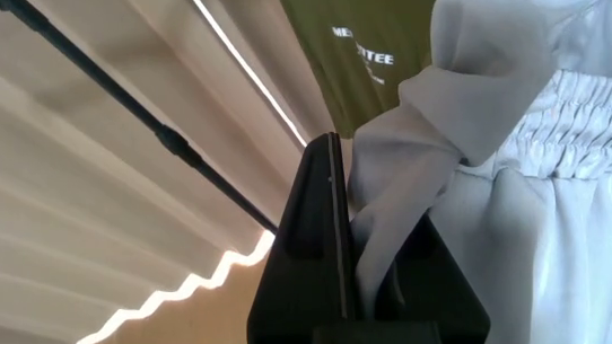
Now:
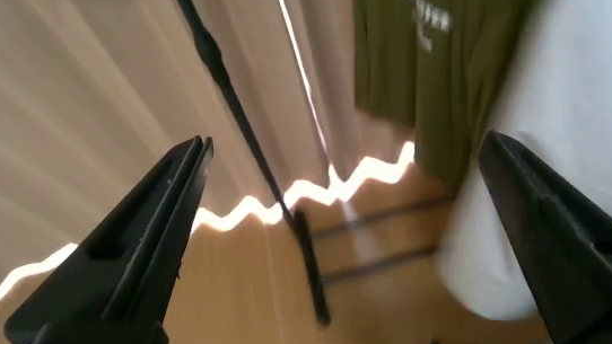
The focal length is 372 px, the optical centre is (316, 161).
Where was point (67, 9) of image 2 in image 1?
[52, 123]
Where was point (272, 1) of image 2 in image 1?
[231, 64]
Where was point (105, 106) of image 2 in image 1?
[111, 191]
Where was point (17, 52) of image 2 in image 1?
[23, 168]
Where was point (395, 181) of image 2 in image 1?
hidden
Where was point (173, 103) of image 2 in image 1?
[170, 173]
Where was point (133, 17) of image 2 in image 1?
[110, 114]
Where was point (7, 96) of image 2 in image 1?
[26, 204]
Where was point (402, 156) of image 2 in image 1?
hidden
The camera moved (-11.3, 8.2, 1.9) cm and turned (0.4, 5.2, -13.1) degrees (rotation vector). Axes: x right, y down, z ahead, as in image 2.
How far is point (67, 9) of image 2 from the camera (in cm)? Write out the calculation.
Match in image 1: (52, 123)
Lens distortion: small
Corrected for the turn = (52, 123) rotated by (-0.4, -5.2, 13.1) degrees = (15, 56)
Disparity in x = 15 − 67 = -52 px
Pixels from centre = 15 − 316 = -301 px
Depth = (focal length × move right − pixels from centre × move ahead) / disparity = (372 × (-11.3) − (-301) × 1.9) / (-52) = (-4203.6 − (-571.9)) / (-52) = -3631.7 / (-52) = 69.8 cm
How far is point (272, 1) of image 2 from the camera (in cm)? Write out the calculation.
Match in image 1: (231, 64)
Lens distortion: small
Corrected for the turn = (231, 64) rotated by (-0.4, -5.2, 13.1) degrees = (220, 44)
Disparity in x = 220 − 272 = -52 px
Pixels from centre = 220 − 316 = -96 px
Depth = (focal length × move right − pixels from centre × move ahead) / disparity = (372 × (-11.3) − (-96) × 1.9) / (-52) = (-4203.6 − (-182.4)) / (-52) = -4021.2 / (-52) = 77.3 cm
